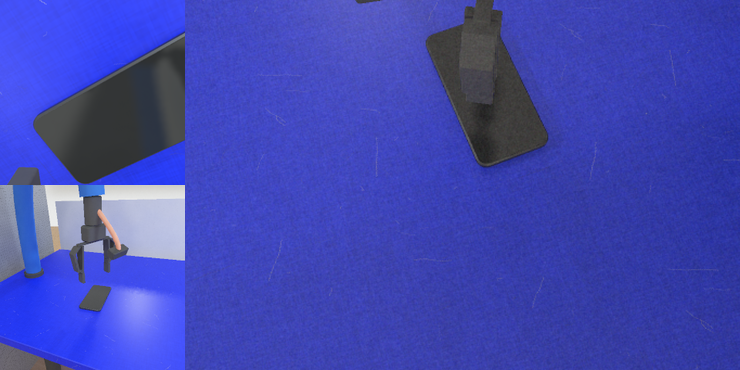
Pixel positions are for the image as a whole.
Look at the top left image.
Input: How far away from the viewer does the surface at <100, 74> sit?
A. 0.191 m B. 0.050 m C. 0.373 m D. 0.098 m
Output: A
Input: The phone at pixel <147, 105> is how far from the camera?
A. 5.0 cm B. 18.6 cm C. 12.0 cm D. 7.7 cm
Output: B
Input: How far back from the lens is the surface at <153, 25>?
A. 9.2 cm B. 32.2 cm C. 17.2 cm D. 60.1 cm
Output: C
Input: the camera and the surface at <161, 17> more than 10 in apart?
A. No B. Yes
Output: A
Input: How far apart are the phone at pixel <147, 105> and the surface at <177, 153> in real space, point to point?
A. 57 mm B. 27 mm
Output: A
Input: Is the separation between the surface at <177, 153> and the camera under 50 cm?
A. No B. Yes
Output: B
